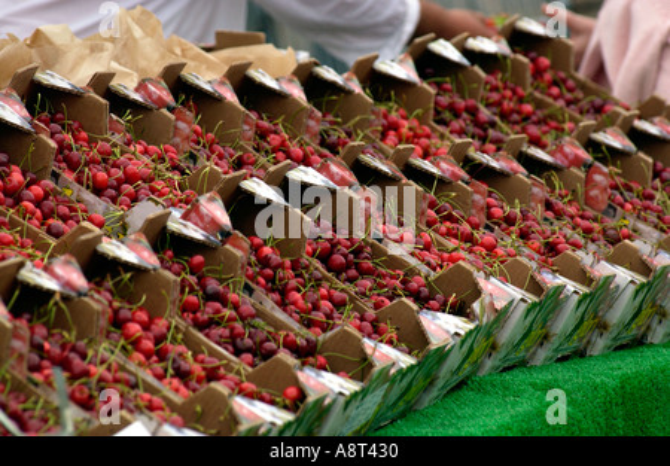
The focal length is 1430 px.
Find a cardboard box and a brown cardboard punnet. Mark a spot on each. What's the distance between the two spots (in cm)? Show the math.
Cardboard box: pixel (626, 299), depth ≈ 182.3 cm
Brown cardboard punnet: pixel (557, 60), depth ≈ 236.3 cm
Difference in the image plane ≈ 37.1 cm
Depth difference = 236.3 - 182.3 = 54.0 cm
Straight-line distance = sqrt(difference in the image plane^2 + depth difference^2) = sqrt(37.1^2 + 54.0^2) = 65.5 cm
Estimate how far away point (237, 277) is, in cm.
155.7
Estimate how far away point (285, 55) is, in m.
2.053
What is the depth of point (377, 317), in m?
1.618
